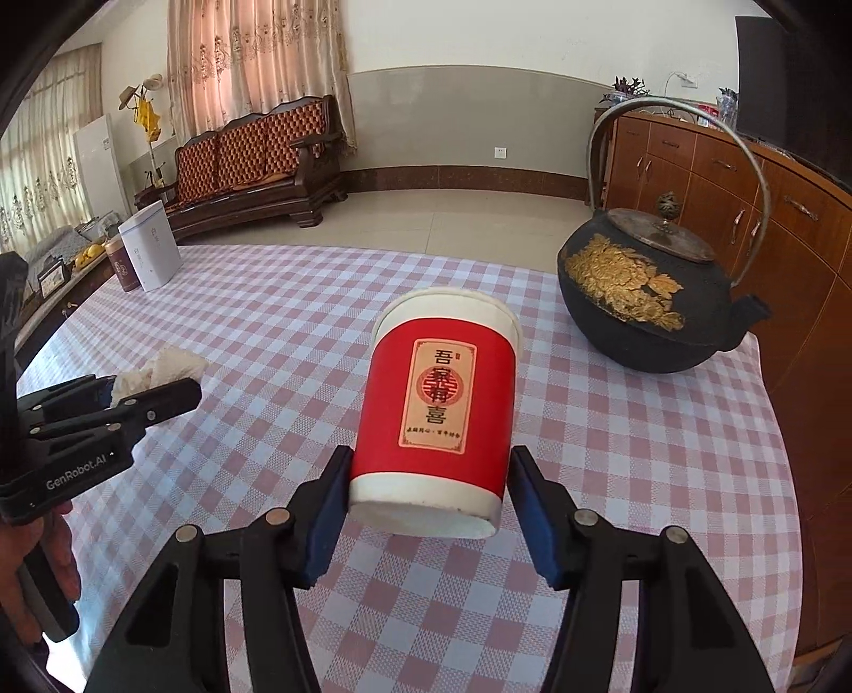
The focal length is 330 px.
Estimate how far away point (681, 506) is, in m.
0.13
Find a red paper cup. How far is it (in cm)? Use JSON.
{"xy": [430, 462], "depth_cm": 9.0}
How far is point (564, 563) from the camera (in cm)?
6.2
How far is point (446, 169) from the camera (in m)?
2.04
